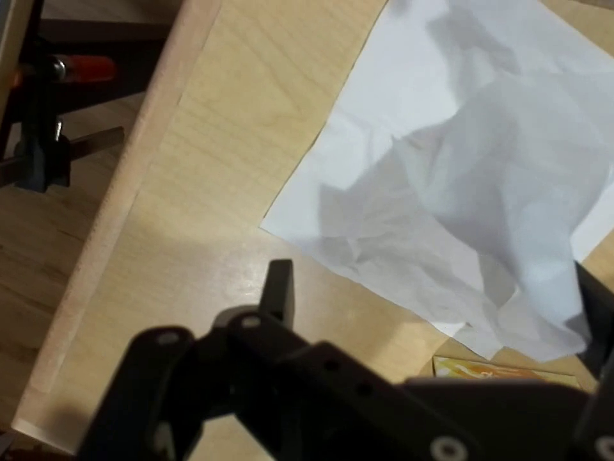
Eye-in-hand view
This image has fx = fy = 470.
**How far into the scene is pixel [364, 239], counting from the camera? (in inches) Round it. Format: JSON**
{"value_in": 13}

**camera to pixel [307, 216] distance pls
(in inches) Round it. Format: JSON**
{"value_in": 13}

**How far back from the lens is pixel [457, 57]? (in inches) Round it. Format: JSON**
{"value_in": 11}

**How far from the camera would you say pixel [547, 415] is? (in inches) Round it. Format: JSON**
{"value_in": 3}

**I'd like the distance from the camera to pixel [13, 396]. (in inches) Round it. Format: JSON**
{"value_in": 58}

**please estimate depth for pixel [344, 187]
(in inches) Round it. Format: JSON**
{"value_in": 12}

